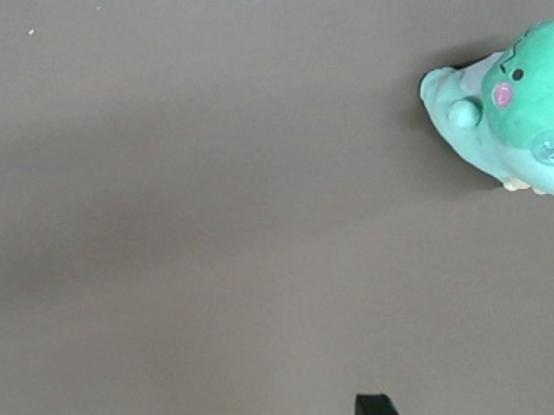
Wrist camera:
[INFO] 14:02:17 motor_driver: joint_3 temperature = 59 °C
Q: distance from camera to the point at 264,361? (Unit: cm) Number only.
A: 67.2
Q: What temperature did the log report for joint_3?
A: The log reported 59 °C for joint_3.
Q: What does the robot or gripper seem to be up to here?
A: Possibly approaching a soft toy
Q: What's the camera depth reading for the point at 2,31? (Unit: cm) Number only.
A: 54.2
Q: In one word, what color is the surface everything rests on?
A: Gray
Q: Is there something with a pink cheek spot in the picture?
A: Yes, there is a pink cheek spot on the soft toy at the right.
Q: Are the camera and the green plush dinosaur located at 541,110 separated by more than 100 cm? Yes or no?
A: no
